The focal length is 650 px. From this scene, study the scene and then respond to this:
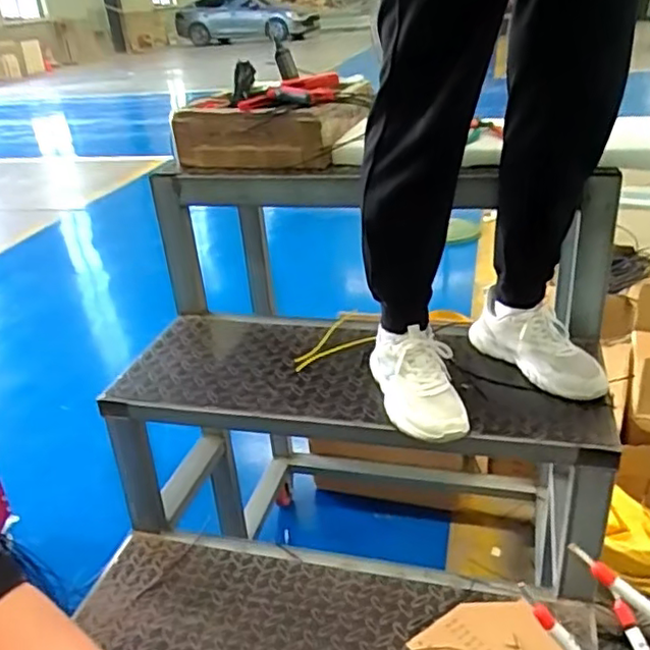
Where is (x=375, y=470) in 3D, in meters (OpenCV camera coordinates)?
(0.138, 0.397, 1.787)

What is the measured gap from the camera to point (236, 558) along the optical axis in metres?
1.104

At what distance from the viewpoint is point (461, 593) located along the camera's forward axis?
3.337 ft

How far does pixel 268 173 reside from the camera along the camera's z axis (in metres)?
1.083

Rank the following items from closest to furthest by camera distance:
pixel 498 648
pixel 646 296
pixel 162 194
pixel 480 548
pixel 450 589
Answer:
pixel 498 648, pixel 450 589, pixel 162 194, pixel 480 548, pixel 646 296

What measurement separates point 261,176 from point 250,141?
0.061 metres

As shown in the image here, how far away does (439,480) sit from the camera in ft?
5.700

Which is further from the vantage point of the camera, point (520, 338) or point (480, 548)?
point (480, 548)

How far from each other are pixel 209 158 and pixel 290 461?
965 mm

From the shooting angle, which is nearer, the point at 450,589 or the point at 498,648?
the point at 498,648

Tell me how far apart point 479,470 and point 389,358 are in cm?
90.6

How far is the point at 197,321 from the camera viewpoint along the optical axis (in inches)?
48.40

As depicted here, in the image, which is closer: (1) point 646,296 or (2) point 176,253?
(2) point 176,253

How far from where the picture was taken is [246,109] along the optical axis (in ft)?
3.570

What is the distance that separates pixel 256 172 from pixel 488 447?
0.569 metres

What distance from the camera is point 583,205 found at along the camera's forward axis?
97.8 centimetres

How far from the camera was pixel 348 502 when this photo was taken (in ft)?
6.015

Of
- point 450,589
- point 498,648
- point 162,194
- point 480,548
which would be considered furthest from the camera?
point 480,548

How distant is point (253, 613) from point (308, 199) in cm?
66.4

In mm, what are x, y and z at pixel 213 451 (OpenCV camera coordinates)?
(-235, 267, 1382)

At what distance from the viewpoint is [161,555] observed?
1.115 meters

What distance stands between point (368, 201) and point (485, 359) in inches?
14.48

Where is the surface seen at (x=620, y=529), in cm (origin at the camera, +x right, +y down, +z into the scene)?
(70.0, 48.3, 154.1)
